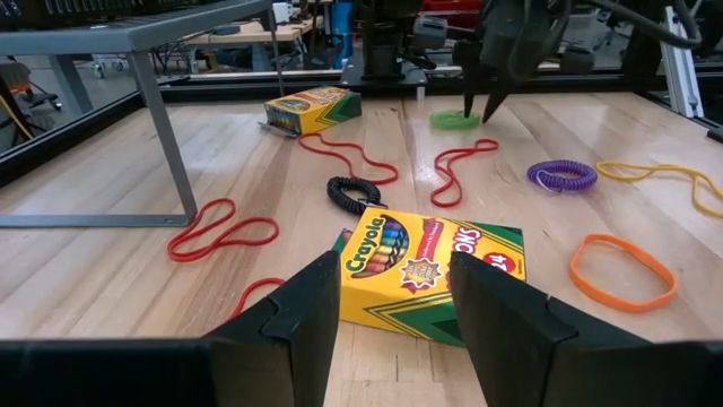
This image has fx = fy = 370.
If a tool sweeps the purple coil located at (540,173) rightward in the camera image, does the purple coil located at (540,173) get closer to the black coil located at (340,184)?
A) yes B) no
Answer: B
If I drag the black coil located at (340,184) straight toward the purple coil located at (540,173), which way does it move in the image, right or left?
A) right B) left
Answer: A
